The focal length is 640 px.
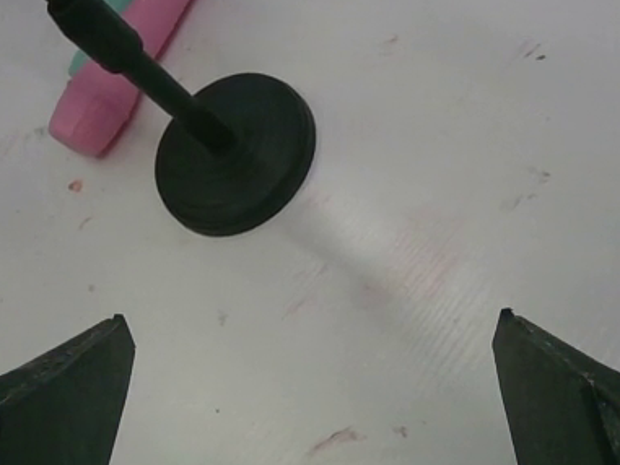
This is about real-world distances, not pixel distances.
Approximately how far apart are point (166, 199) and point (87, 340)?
0.941ft

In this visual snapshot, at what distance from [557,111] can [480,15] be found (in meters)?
0.08

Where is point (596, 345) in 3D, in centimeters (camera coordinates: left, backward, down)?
(-12.9, -28.0, 5.1)

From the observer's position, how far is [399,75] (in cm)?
38.2

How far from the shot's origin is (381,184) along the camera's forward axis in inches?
14.14

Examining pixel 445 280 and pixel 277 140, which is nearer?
pixel 445 280

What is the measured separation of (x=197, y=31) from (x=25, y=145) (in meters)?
0.17

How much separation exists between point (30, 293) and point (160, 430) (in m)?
0.15

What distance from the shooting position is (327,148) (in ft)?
1.26

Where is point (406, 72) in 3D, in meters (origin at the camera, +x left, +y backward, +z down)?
(-0.058, -0.382, -0.095)

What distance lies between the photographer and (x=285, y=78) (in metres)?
0.42

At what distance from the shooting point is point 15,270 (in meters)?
0.46

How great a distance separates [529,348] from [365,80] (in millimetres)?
295

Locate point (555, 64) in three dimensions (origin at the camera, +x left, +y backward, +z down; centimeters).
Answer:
(-13.3, -34.1, -9.1)

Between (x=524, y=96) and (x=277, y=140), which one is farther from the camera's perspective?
(x=277, y=140)

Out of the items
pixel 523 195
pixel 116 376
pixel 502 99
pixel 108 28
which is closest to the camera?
pixel 116 376

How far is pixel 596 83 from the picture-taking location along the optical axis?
0.33 meters

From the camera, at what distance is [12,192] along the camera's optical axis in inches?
19.51

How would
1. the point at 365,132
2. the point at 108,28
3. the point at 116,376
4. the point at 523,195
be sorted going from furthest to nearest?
the point at 365,132 → the point at 523,195 → the point at 108,28 → the point at 116,376

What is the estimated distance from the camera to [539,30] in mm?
354

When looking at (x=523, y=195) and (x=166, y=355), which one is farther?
(x=166, y=355)

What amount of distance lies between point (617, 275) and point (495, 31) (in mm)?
160

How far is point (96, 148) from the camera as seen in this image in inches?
17.59
